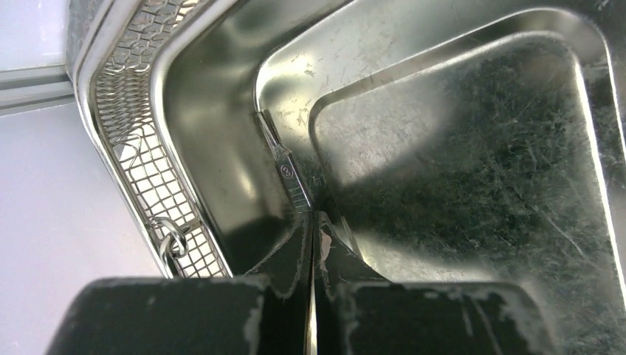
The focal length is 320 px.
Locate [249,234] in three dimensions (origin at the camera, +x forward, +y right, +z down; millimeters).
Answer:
(132, -28, 23)

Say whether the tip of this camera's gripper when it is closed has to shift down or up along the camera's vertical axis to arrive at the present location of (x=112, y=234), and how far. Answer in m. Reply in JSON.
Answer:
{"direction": "down", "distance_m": 0.041}

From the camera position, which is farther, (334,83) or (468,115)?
(334,83)

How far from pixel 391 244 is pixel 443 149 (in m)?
0.046

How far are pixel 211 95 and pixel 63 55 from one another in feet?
1.022

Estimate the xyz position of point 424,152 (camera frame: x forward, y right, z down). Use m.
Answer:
(0.106, 0.035, -0.009)

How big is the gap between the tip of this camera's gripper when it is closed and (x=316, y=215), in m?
0.015

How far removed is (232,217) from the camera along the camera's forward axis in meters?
0.128

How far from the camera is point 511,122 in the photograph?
0.086m

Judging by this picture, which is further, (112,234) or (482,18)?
(112,234)

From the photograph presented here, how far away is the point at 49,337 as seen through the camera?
0.925 ft

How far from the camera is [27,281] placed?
285 mm

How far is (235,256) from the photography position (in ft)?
0.416

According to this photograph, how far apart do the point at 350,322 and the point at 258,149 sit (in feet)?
0.376

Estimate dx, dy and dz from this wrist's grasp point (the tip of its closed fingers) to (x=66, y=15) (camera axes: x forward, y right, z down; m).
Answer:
(0.133, -0.223, -0.163)

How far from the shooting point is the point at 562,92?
0.254 feet

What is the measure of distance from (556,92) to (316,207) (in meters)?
0.098

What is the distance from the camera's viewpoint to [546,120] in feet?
0.267

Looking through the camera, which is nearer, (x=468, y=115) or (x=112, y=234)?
(x=468, y=115)

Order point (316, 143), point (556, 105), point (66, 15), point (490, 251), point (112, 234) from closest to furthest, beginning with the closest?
point (556, 105) → point (490, 251) → point (316, 143) → point (66, 15) → point (112, 234)

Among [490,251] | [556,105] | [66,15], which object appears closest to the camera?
[556,105]

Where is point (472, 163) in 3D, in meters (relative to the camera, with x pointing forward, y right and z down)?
(0.097, 0.047, -0.005)

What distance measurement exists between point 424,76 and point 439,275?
0.238 ft

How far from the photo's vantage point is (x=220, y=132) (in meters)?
0.128

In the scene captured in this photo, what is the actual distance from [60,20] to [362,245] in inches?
13.39

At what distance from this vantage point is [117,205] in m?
0.347

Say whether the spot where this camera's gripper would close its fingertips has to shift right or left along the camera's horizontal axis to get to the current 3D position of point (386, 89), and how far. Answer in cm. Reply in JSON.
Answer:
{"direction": "right", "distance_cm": 2.5}
